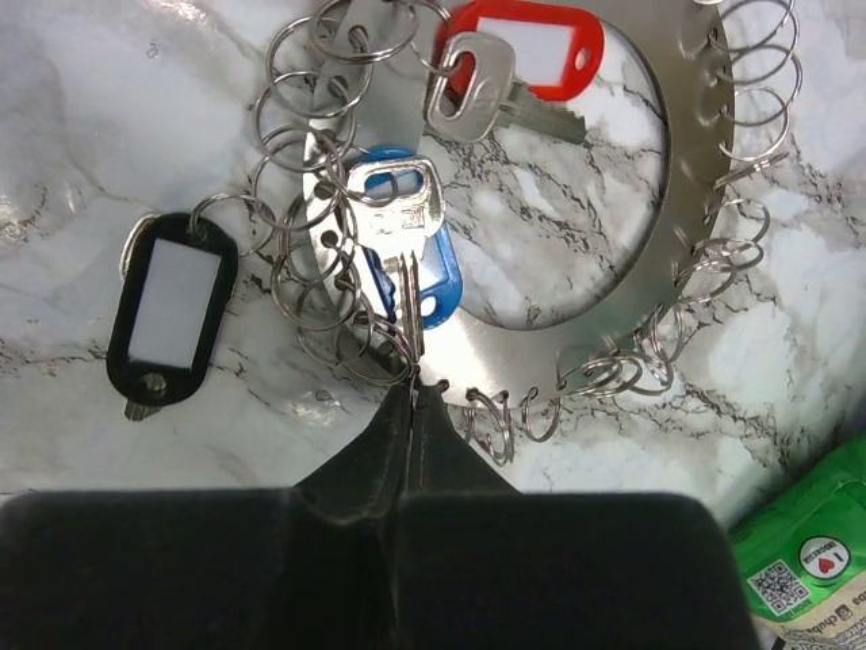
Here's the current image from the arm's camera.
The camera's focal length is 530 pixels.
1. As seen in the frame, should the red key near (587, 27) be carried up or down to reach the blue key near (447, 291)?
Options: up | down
down
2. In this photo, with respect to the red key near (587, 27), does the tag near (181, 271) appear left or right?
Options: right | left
left
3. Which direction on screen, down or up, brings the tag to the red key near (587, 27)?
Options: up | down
up
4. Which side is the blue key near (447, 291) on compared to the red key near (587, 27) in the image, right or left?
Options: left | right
left
